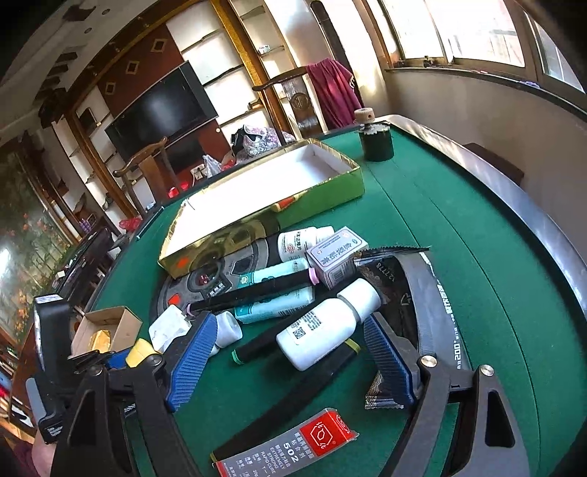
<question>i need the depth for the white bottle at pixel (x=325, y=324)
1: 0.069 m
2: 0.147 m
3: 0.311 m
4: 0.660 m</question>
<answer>2</answer>
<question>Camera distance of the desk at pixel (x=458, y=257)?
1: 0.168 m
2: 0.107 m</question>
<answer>1</answer>
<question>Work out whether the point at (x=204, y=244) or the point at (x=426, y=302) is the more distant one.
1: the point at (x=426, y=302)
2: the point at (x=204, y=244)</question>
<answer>2</answer>
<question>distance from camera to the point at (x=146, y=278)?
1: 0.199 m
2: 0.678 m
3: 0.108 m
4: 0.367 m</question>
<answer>4</answer>
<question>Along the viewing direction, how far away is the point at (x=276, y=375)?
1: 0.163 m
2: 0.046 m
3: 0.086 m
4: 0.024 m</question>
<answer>1</answer>
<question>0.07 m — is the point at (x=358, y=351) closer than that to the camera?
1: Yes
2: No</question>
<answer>2</answer>
